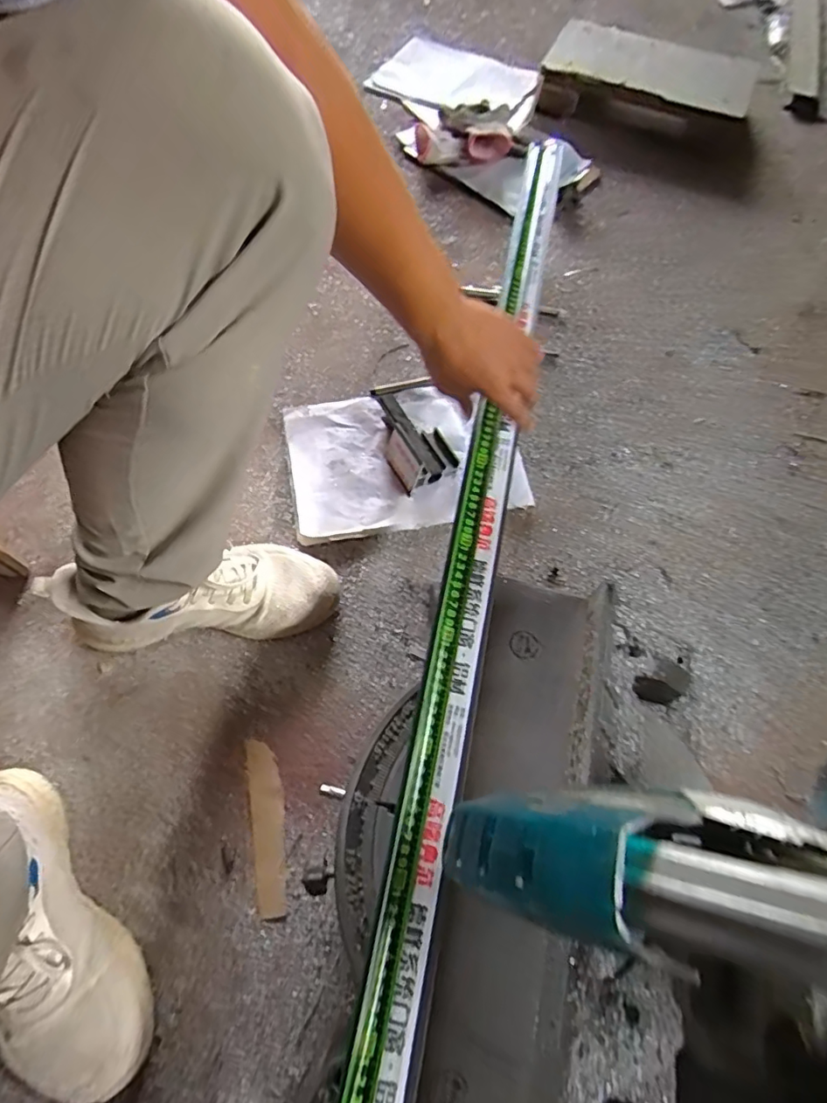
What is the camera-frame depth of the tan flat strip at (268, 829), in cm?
53.0
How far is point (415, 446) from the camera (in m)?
0.66
